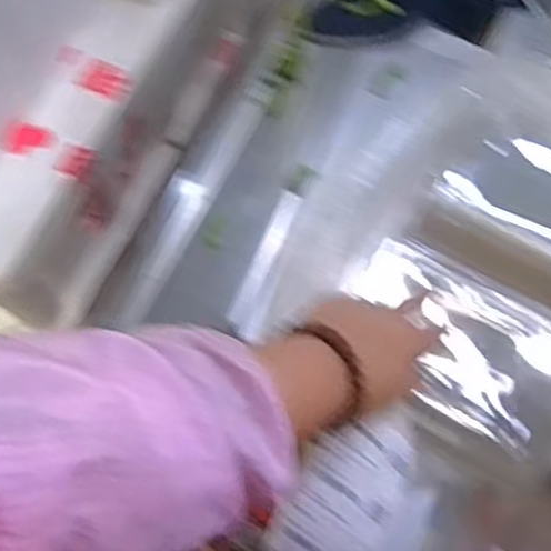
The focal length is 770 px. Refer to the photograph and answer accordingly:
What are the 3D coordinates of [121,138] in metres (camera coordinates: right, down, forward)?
(-0.186, -0.168, 0.917)

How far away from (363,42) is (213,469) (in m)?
0.47

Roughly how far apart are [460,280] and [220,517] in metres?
0.31

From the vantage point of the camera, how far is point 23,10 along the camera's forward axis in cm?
69.4

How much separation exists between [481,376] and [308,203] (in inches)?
9.17

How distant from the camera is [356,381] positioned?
0.49 m

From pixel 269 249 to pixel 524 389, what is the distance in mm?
259

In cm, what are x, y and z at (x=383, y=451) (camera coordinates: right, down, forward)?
(7.5, 11.9, 54.7)

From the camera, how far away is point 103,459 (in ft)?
0.98

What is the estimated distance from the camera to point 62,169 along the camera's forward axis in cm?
79.0

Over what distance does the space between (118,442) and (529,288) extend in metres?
0.44

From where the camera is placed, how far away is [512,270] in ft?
2.15

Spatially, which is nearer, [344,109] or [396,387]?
[396,387]

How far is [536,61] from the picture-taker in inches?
27.02

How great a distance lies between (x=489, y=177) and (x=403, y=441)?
0.26 meters

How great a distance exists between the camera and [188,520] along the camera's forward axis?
0.37 metres

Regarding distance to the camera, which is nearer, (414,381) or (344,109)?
(414,381)

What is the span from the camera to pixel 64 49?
81.6cm

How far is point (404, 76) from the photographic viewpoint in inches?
27.70

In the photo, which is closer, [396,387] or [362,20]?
[396,387]

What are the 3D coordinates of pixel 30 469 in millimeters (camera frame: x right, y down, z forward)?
(-84, 66, 274)
